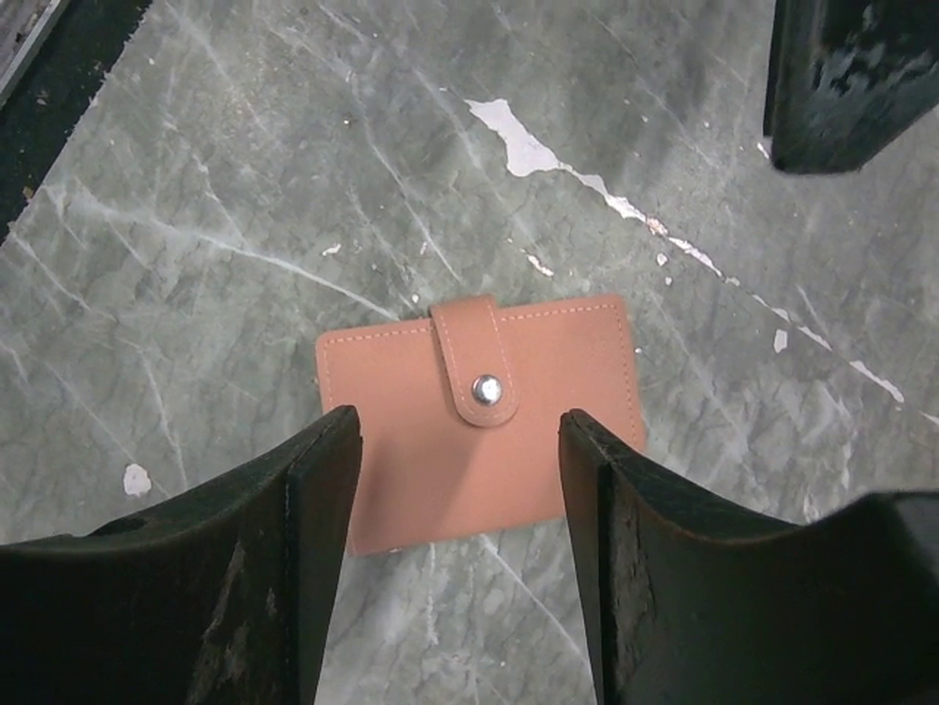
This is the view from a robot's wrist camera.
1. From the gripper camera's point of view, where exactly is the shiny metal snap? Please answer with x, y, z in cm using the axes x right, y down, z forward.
(0.2, 1.3, 18.4)
